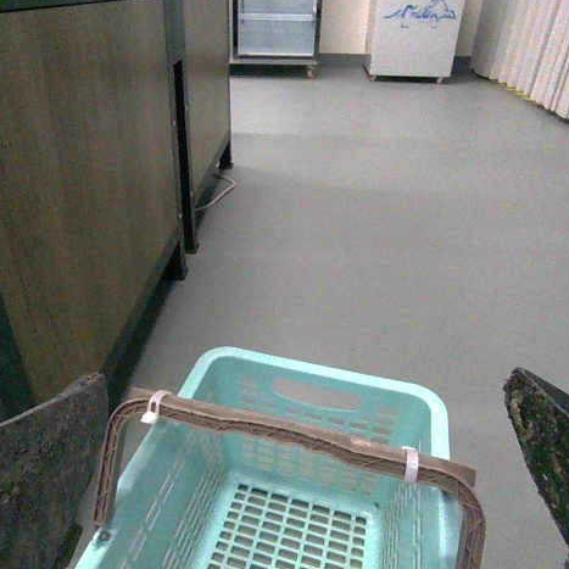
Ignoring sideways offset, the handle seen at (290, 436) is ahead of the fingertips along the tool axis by 167 mm.
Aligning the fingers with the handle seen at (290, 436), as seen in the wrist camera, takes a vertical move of 198 mm down.
